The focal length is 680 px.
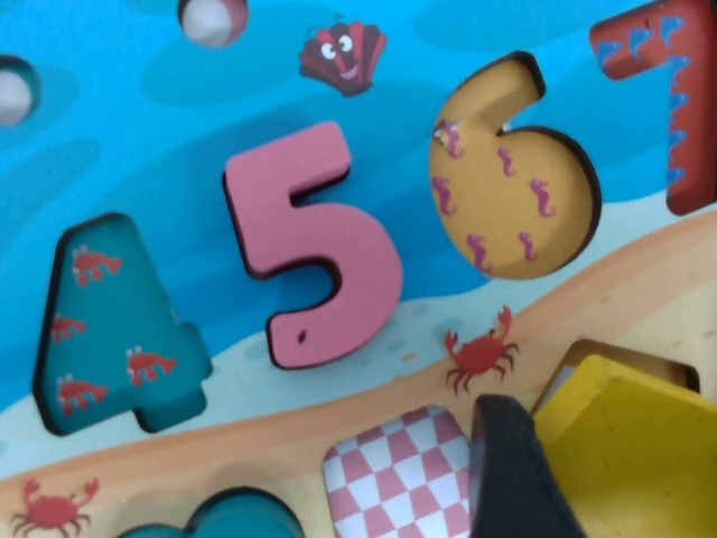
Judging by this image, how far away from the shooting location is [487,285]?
138 mm

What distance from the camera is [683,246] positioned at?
0.468ft

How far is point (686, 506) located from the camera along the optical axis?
11.7cm

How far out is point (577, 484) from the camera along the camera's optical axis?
0.378 feet

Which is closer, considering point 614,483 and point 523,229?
point 614,483

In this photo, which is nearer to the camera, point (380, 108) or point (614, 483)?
point (614, 483)

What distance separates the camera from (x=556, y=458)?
0.375 feet

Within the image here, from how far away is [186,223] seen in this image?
0.134 metres

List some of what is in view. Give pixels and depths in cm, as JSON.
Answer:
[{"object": "pink checked cut-out", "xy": [393, 460], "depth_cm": 13.7}]

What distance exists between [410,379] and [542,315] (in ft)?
0.098

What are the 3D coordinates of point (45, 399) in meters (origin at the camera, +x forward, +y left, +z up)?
(0.131, 0.060, -0.024)

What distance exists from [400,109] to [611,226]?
5.0cm

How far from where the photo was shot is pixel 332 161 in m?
0.130

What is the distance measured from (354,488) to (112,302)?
0.197 ft

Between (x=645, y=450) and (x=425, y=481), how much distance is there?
0.044 m

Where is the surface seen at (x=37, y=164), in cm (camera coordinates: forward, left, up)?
(13.2, 6.2, 2.1)

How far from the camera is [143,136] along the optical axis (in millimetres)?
134
